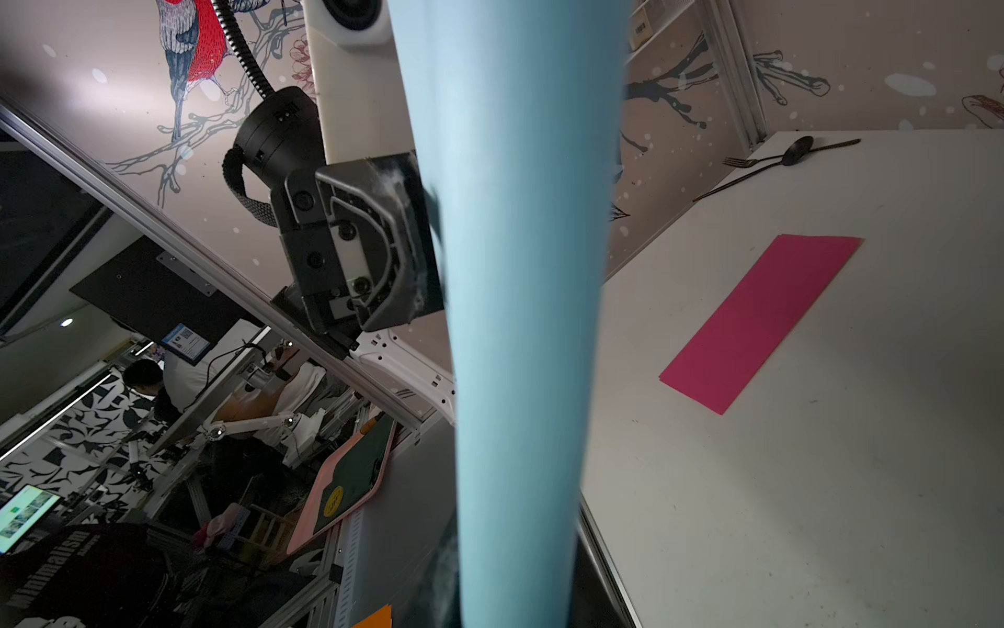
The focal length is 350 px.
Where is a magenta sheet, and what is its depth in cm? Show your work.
Position in the image: (762, 320)
Opposite edges: (689, 397), (821, 236)
Size in pixels = √((821 − 689)² + (397 − 236)²) = 208 px
True size ≈ 29.9 cm
Depth = focal length × true size ÷ size in pixels = 350 × 29.9 ÷ 208 = 50.3 cm
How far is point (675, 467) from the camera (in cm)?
43.9
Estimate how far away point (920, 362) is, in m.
0.35
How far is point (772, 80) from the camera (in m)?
0.70
